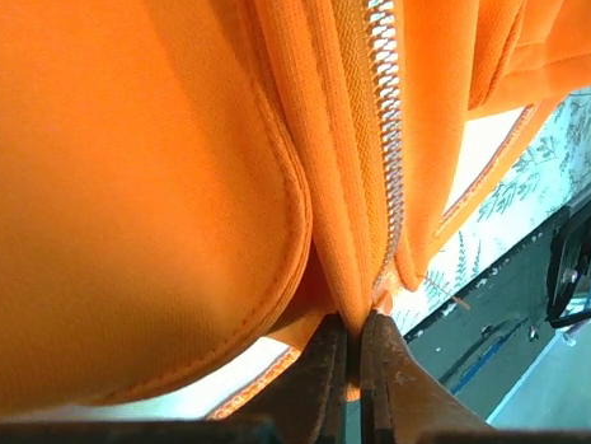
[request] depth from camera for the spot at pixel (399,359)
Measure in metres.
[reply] 0.101 m.
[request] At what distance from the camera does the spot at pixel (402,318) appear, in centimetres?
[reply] 24.2 cm.
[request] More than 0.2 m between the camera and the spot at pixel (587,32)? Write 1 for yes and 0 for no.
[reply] 1
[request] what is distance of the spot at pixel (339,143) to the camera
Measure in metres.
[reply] 0.124 m.
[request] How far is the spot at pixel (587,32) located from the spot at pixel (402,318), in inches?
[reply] 6.8 in.
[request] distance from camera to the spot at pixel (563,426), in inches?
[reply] 22.1 in.
